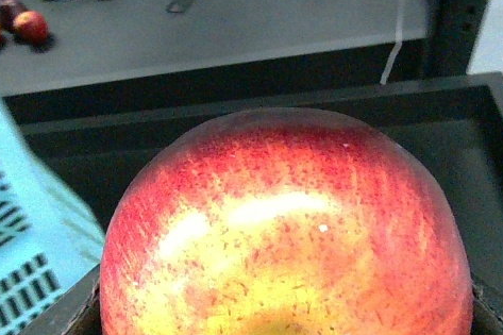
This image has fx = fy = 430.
tool tip to the basket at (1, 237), distance please
Use a full sentence.
Answer: From the end effector fingertips to the basket it is 363 millimetres.
